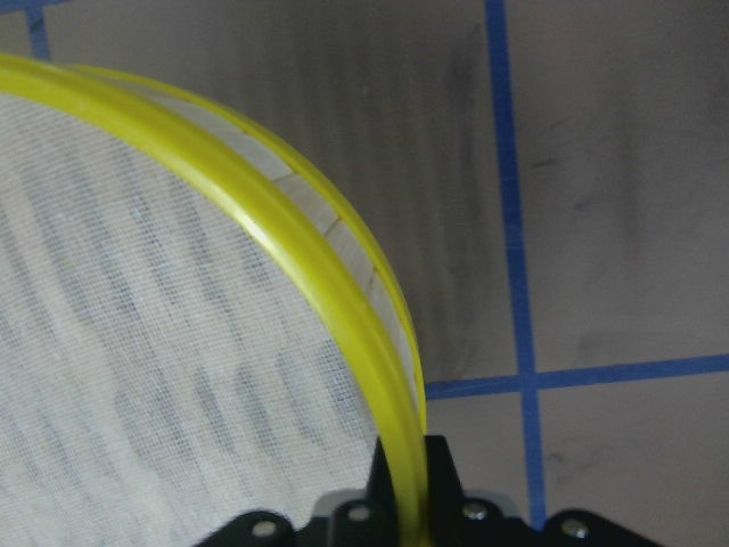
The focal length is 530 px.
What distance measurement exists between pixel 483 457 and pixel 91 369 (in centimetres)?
23.2

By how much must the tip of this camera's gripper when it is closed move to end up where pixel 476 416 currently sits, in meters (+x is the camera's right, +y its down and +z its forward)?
(0.051, 0.026, 0.149)

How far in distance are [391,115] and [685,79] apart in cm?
15.5

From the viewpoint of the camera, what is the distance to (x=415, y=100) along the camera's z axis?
28.2 centimetres

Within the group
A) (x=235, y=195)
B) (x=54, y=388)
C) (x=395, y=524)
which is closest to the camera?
(x=235, y=195)

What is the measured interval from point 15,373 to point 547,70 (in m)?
0.270

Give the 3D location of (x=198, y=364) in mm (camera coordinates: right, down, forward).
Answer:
(-49, 27, 149)

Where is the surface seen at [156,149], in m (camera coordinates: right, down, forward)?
(-0.040, -0.023, 0.099)

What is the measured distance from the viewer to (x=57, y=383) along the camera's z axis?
158 mm

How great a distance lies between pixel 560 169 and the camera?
0.285m

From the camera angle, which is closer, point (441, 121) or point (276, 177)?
point (276, 177)

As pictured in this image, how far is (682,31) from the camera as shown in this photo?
0.890ft

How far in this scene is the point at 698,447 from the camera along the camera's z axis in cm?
30.7

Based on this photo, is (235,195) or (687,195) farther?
(687,195)

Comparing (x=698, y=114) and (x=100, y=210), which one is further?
(x=698, y=114)

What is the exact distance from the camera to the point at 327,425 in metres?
0.149

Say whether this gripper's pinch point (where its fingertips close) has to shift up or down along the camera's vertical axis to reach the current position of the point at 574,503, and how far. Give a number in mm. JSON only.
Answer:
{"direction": "down", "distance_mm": 80}

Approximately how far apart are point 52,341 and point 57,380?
1.3cm

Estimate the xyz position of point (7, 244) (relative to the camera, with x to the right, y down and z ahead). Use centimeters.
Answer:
(-10.1, -0.7, 14.6)

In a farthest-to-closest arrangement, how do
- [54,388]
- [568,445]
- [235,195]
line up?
1. [568,445]
2. [54,388]
3. [235,195]

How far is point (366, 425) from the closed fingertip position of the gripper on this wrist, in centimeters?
2.4

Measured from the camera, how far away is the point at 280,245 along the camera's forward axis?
10.3 centimetres

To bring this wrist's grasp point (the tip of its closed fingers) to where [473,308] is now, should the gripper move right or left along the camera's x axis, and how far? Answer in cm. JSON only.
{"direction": "right", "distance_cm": 4.7}

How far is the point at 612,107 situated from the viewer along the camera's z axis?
0.914 feet

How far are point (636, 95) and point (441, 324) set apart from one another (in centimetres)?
16.1

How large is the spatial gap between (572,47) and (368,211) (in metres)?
0.137

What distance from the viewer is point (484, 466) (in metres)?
0.314
